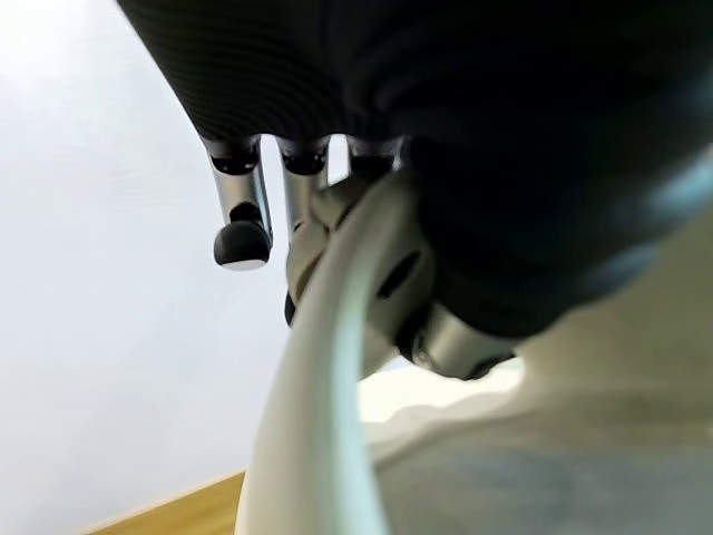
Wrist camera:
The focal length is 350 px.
the spot at x=89, y=394-the spot at x=425, y=342 closer to camera ... spot at x=425, y=342
closest to lens, the spot at x=134, y=451 or the spot at x=266, y=434 ... spot at x=266, y=434
Euclidean the spot at x=67, y=487–the spot at x=388, y=341 (metres) ... 0.15
farther of the spot at x=533, y=312 and the spot at x=67, y=487 ... spot at x=67, y=487
measured depth of the spot at x=388, y=341 (metres) ... 0.09
the spot at x=134, y=451 to the spot at x=266, y=434 dist (metres) ... 0.13
